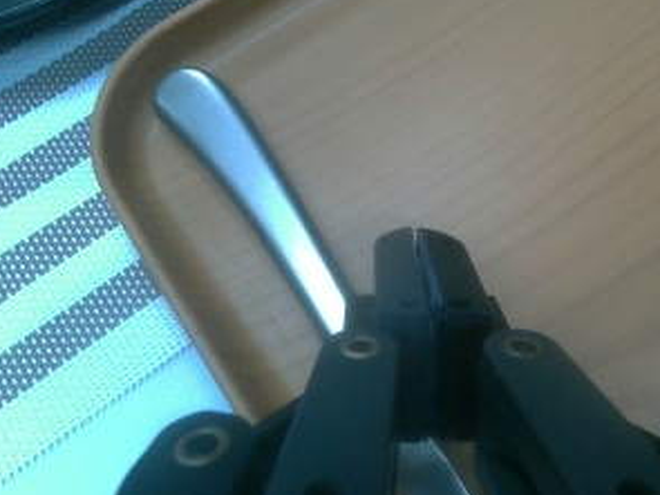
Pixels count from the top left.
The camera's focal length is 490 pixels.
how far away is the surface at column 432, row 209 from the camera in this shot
12 cm.

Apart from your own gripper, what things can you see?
A silver utensil, a wood-look tray, a striped placemat

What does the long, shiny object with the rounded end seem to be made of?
Metal

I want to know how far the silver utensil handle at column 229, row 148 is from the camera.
12 cm.

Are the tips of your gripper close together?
Yes

